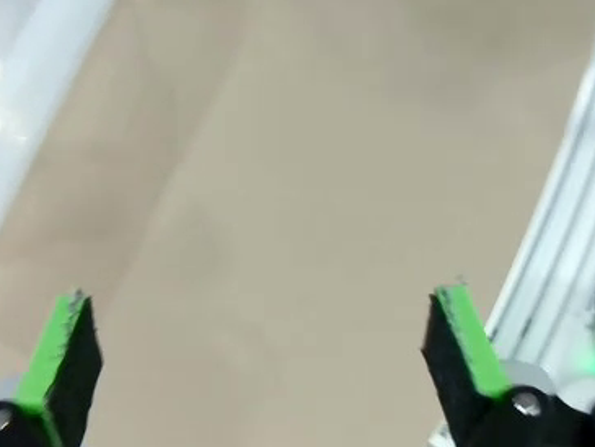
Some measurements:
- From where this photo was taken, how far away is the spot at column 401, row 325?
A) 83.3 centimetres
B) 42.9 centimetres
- B
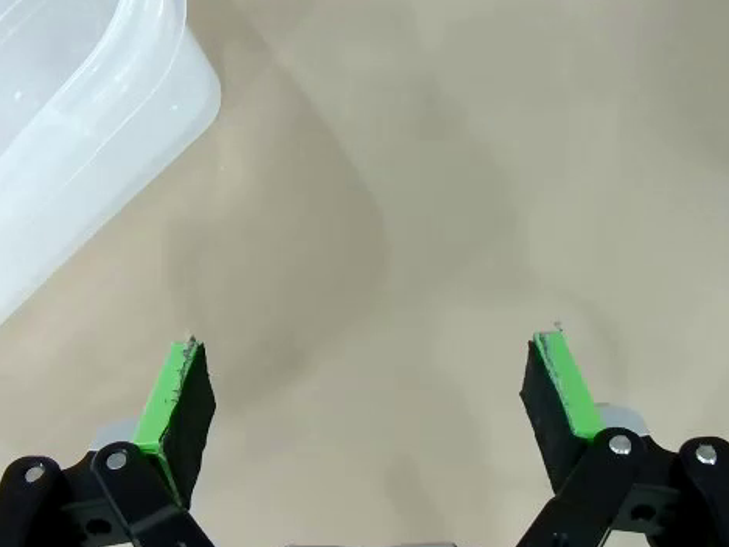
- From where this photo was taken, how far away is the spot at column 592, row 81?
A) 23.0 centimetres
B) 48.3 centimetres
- A
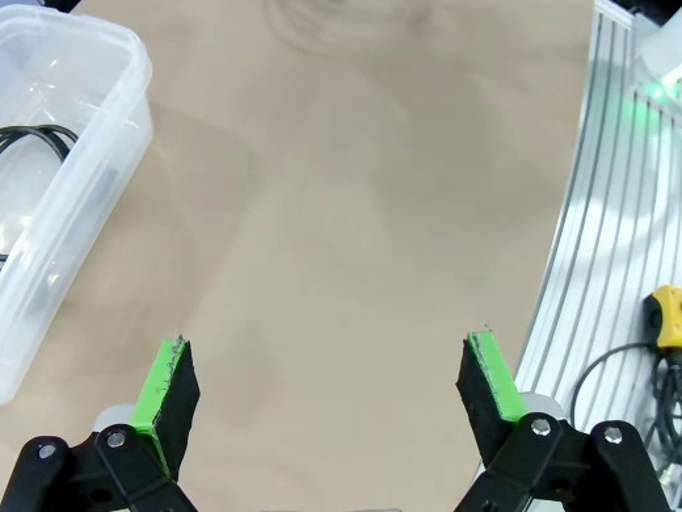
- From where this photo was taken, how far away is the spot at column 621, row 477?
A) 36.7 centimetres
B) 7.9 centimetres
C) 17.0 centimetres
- B
